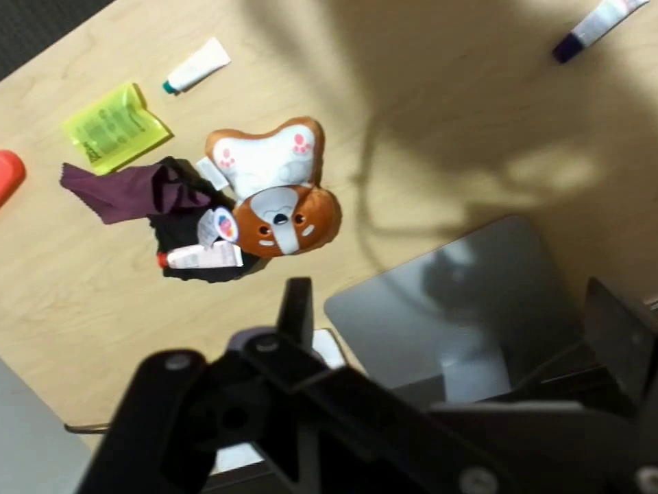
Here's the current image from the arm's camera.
**Question:** At what distance from the camera does the spot at (245,453) appear?
**Answer:** In this image, the depth of the spot at (245,453) is roughly 69.1 cm.

**Question:** how far away is the spot at (373,372) from the camera in this shot
**Answer:** The spot at (373,372) appears at a camera distance of 60.0 cm.

**Question:** distance the spot at (306,379) and the spot at (373,372)
**Answer:** The direct distance between the spot at (306,379) and the spot at (373,372) works out to 52.1 cm.

**Question:** How far is the spot at (454,365) from where the picture was taken?
**Answer:** In camera coordinates, the spot at (454,365) has a depth of 56.5 cm.

**Question:** I'm checking: the spot at (277,189) further than 100 cm from the camera?
**Answer:** no

**Question:** What's the spatial distance between the spot at (343,287) and the spot at (245,453)?
**Answer:** The distance separating the spot at (343,287) and the spot at (245,453) is roughly 29.7 cm.

**Question:** What's the length of the vector from the spot at (277,189) to the spot at (526,441)?
**Answer:** distance from the spot at (277,189) to the spot at (526,441) is roughly 38.6 cm

